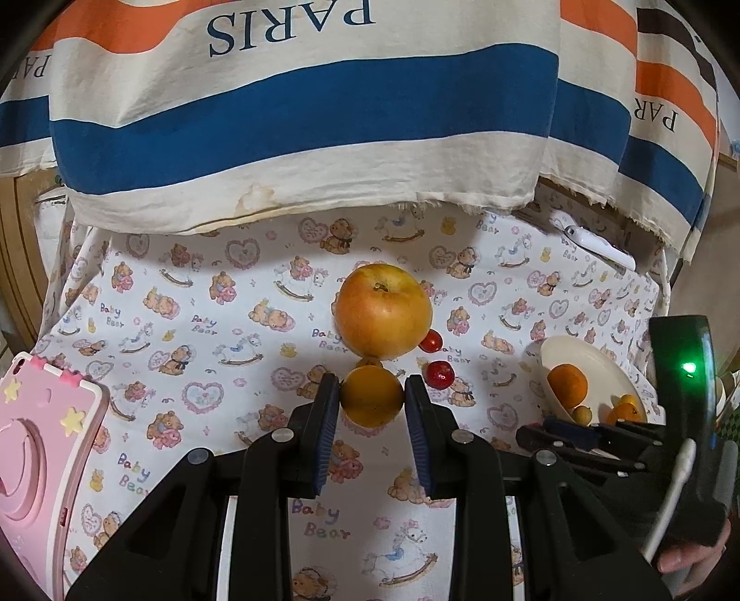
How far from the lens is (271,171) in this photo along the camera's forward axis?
0.171m

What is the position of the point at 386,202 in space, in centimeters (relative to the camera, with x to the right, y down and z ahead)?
(1.3, -7.3, 18.5)

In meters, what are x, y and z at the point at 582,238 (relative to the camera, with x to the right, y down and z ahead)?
(0.273, -0.090, 0.278)

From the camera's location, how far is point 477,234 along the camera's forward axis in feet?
0.884

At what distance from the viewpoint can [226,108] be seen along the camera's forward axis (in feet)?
0.479

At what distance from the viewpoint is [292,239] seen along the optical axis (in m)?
0.264

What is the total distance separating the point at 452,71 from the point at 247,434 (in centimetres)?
28.9

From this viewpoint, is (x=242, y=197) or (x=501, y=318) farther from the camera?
(x=501, y=318)

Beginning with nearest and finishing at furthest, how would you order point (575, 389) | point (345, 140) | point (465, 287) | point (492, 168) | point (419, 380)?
point (419, 380)
point (492, 168)
point (345, 140)
point (575, 389)
point (465, 287)

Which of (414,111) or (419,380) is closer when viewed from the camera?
(419,380)

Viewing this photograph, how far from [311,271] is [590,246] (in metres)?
0.347

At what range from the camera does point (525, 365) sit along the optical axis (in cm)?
30.1

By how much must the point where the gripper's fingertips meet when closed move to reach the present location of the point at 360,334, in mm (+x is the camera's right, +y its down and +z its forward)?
(-6, -14, 97)

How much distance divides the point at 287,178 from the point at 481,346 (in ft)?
0.896

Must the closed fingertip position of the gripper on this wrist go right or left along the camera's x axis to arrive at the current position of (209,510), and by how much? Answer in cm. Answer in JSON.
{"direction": "left", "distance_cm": 4.0}

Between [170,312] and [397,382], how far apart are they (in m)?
0.266

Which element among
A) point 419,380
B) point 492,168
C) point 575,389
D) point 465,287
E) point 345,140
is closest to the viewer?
point 419,380

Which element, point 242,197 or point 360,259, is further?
point 360,259

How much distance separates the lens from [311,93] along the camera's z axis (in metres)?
0.149

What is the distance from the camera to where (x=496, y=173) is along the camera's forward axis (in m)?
0.142

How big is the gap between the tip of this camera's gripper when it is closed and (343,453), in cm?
8.8

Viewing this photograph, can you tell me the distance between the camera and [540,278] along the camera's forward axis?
0.304m

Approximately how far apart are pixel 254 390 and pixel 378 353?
0.109 m

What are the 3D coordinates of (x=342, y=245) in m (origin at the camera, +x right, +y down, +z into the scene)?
(-0.025, -0.062, 0.271)

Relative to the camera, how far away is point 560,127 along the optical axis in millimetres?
177

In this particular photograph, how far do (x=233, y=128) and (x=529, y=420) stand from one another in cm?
35.6

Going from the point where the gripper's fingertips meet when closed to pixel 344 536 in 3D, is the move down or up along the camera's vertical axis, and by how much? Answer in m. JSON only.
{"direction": "down", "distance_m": 0.104}
